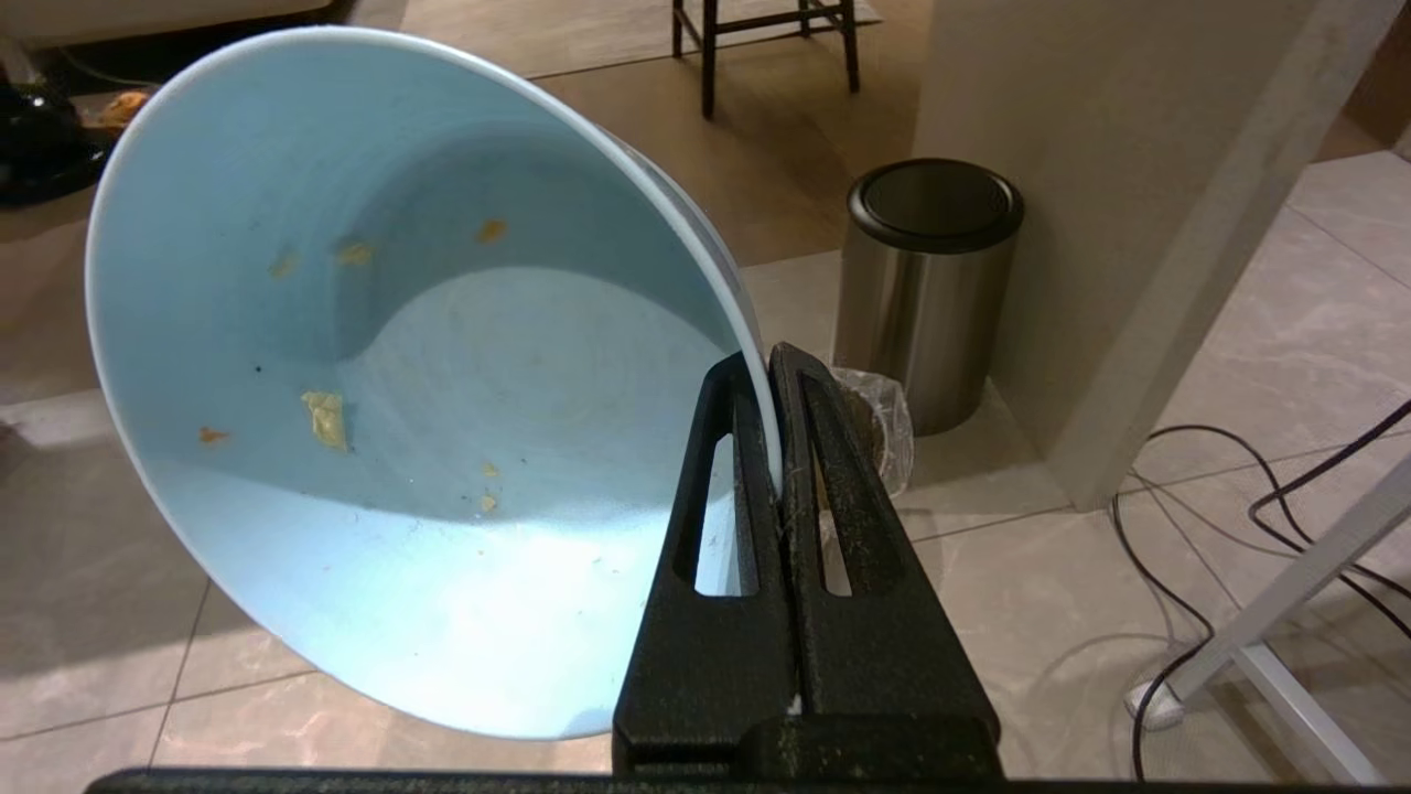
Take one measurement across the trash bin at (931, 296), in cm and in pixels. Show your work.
Physical size ~ 19.7 cm
Edge pixels: (842, 275), (999, 312)
Apparent size = sqrt((999 - 842)**2 + (312 - 275)**2) = 161 px
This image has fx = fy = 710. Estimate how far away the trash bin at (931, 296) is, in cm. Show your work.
Depth = focal length * physical size / apparent size = 710 * 19.7 / 161 = 86.9 cm
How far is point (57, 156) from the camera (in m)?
1.661
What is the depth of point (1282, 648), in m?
0.774
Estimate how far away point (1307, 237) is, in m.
1.233
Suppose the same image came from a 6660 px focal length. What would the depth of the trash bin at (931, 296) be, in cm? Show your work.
Depth = focal length * physical size / apparent size = 6660 * 19.7 / 161 = 814.9 cm
